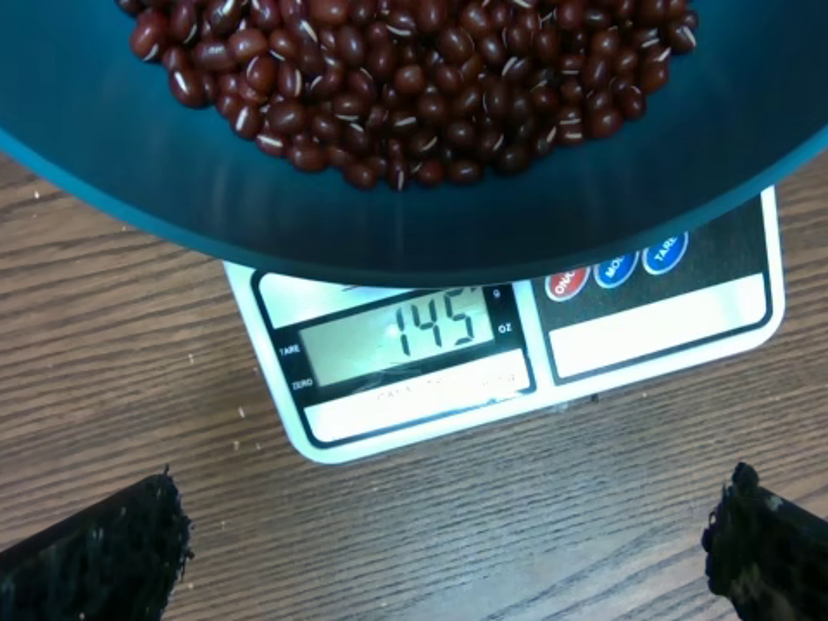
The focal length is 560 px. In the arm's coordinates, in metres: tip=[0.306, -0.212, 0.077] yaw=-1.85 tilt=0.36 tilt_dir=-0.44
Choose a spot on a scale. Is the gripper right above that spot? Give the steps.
Scale: at (399, 364)
Spot straight below the gripper: (443, 403)
Gap right in the picture ≈ -0.013 m
Gap up in the picture ≈ 0.012 m
Picture right, in the arm's axes = (cos(yaw), sin(yaw)) = (cos(-1.85), sin(-1.85)) = (-0.276, -0.961)
Picture up, in the arm's axes = (-sin(yaw), cos(yaw)) = (0.961, -0.276)
Move = gap right * picture right + gap up * picture up = -0.013 * (-0.276, -0.961) + 0.012 * (0.961, -0.276) = (0.015, 0.009) m
Goal = tip + move = (0.306, -0.212) + (0.015, 0.009) = (0.321, -0.203) m
Length of the move = sqrt(0.015^2 + 0.009^2) = 0.017 m
Lined up (within 0.02 m)? 0.017 < 0.02, so yes
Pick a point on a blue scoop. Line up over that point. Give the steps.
Blue scoop: at (28, 66)
Spot straight below the gripper: (443, 403)
Gap right in the picture ≈ -0.063 m
Gap up in the picture ≈ 0.070 m
Picture right, in the arm's axes = (cos(yaw), sin(yaw)) = (cos(-1.85), sin(-1.85)) = (-0.276, -0.961)
Picture up, in the arm's axes = (-sin(yaw), cos(yaw)) = (0.961, -0.276)
Move = gap right * picture right + gap up * picture up = -0.063 * (-0.276, -0.961) + 0.070 * (0.961, -0.276) = (0.085, 0.041) m
Goal = tip + move = (0.306, -0.212) + (0.085, 0.041) = (0.391, -0.171) m
Length of the move = sqrt(0.085^2 + 0.041^2) = 0.094 m
Lined up before moving (within 0.02 m)? 0.094 >= 0.02, so no
